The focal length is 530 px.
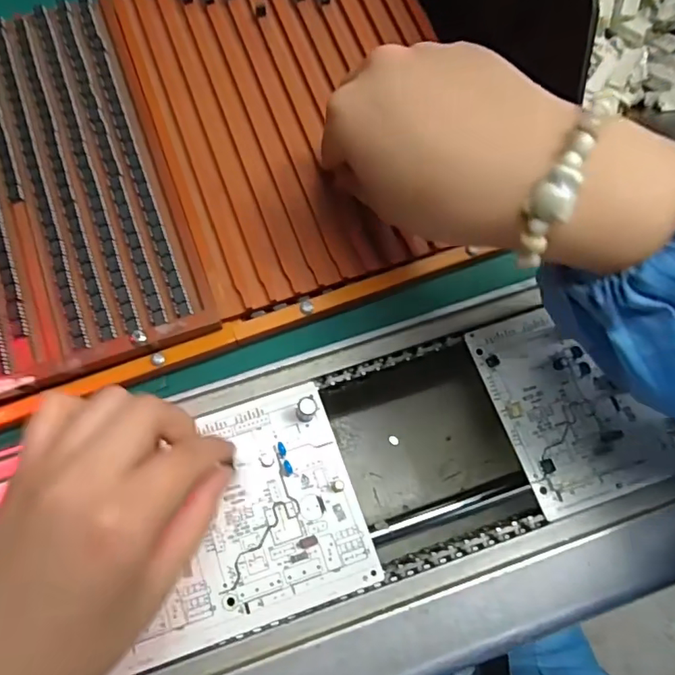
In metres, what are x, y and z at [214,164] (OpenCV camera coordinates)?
(-0.071, -0.099, 0.300)

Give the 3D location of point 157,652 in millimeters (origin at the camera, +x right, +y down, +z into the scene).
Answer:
(-91, 158, 251)

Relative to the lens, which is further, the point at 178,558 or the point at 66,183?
the point at 66,183

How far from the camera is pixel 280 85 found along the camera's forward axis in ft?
1.053

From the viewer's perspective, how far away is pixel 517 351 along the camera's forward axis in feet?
1.064

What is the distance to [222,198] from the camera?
29.4 cm

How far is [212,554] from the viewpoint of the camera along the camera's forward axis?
267 mm

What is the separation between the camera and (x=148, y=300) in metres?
0.265

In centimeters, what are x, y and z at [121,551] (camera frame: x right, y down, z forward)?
(-7.1, 7.0, 16.4)

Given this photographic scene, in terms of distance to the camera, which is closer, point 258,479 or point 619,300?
point 619,300

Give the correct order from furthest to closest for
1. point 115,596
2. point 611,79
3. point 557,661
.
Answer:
point 557,661 → point 611,79 → point 115,596

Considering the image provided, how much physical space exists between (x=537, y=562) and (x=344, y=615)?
10.2cm

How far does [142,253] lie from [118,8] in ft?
0.566

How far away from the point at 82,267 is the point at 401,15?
0.826ft

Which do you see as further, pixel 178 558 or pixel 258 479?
pixel 258 479

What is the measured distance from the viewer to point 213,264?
280 millimetres

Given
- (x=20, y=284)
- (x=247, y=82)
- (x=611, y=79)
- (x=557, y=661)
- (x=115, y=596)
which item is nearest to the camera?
(x=115, y=596)

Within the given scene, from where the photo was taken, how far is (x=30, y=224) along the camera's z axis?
0.895 feet

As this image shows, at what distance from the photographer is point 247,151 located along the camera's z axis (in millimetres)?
305

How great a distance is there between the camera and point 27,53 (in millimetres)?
305

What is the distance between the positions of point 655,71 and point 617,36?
0.112 ft

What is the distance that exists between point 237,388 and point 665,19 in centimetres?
34.5

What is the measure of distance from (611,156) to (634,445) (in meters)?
0.192
